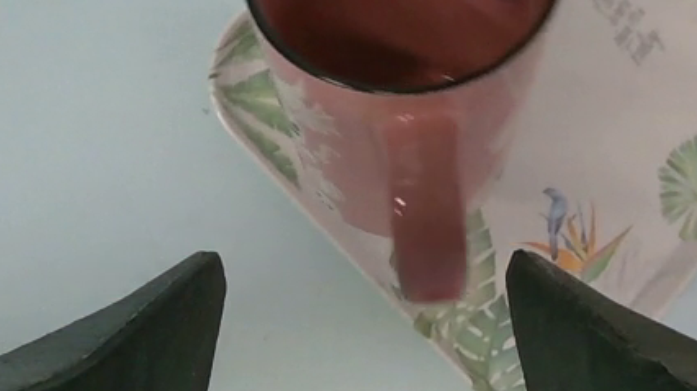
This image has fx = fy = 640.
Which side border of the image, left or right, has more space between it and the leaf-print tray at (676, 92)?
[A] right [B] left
B
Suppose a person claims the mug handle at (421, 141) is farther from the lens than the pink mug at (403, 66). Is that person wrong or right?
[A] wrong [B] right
A
